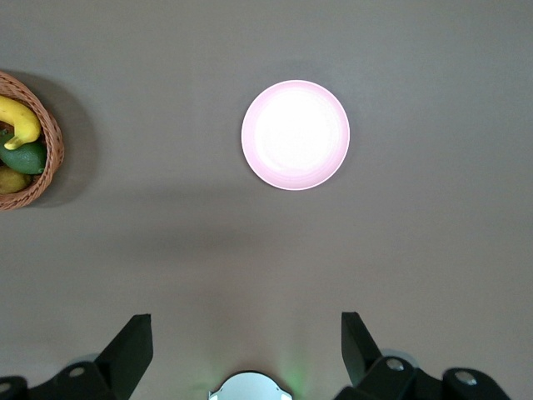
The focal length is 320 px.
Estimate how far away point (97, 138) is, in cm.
61.1
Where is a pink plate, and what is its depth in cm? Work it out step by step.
Pixel: (295, 137)
Edges: (295, 80), (295, 189)
Apparent size = 189 - 80 = 109 px
Actual size ~ 19.6 cm
Depth = focal length * actual size / apparent size = 320 * 19.6 / 109 = 57.5 cm
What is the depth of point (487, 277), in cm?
66.5
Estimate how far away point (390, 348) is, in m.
0.70
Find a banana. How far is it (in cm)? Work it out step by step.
Pixel: (15, 114)
Edges: (6, 122), (37, 117)
Apparent size = sqrt((37 - 6)**2 + (122 - 117)**2) = 31 px
Actual size ~ 5.4 cm
Depth = focal length * actual size / apparent size = 320 * 5.4 / 31 = 55.7 cm
